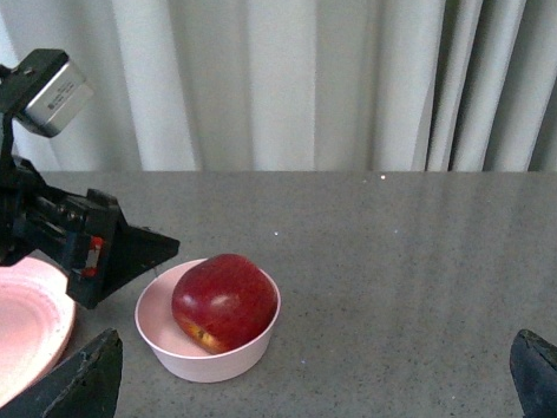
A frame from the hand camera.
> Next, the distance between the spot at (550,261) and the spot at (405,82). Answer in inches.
11.4
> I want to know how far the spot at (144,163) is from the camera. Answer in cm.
73.9
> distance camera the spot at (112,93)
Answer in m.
0.714
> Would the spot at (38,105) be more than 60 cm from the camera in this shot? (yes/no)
no
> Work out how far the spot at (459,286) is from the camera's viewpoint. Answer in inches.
19.2
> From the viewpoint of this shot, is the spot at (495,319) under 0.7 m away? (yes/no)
yes
